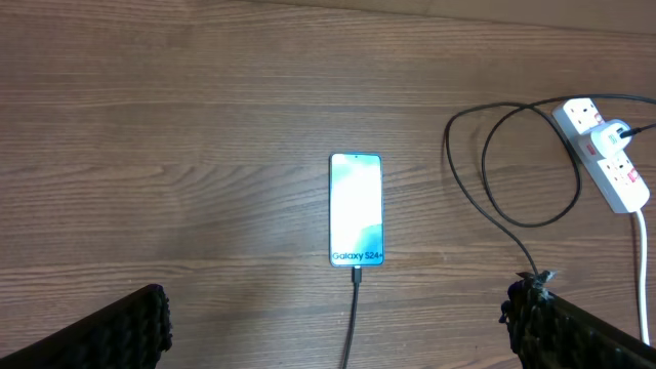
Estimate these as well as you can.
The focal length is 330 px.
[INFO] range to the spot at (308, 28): 0.512 m
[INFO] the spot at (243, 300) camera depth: 0.432 m
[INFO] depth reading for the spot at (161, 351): 0.088 m
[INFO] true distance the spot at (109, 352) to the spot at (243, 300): 0.388 m
